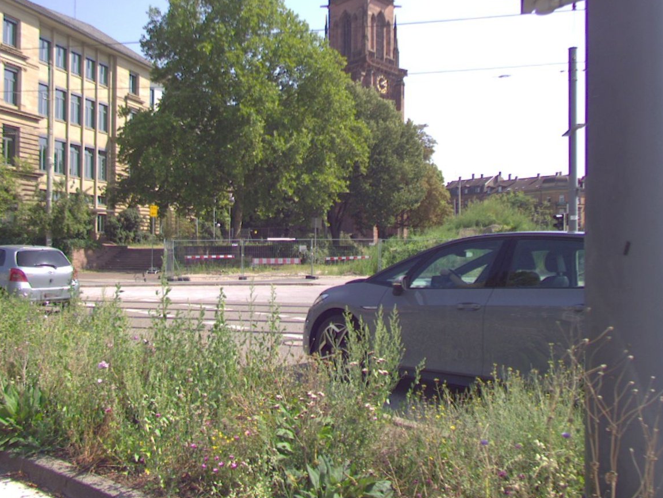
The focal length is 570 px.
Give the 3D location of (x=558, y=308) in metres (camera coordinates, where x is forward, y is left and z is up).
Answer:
(4.52, -1.70, -0.43)

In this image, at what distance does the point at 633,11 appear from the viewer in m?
2.18

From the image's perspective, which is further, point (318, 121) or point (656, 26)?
point (318, 121)

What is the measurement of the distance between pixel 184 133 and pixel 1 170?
11405mm

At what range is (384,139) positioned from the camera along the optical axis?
4735 centimetres

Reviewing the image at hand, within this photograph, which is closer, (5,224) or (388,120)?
(5,224)

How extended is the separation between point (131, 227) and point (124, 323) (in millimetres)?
42680

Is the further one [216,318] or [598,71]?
[216,318]

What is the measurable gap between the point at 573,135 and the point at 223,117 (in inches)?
1040

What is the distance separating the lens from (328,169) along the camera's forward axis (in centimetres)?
3960

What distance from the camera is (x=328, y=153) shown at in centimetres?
4057

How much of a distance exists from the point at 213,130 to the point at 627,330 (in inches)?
1476

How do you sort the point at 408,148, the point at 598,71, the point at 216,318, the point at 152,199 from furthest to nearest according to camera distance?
the point at 408,148 → the point at 152,199 → the point at 216,318 → the point at 598,71

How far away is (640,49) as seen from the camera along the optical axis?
2.16 metres

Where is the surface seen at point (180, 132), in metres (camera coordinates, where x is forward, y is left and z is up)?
(36.66, 9.90, 7.43)

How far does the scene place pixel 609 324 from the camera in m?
4.25

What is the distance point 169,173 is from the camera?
3556 centimetres

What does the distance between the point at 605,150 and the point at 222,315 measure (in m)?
11.3

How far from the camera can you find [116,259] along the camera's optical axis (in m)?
36.7

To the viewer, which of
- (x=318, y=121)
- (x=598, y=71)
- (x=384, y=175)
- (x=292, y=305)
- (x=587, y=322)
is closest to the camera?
(x=598, y=71)

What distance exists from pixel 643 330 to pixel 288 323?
8111 mm

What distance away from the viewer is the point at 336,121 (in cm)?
4236

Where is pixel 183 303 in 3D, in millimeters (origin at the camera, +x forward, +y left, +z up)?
(15584, 4104, -1469)
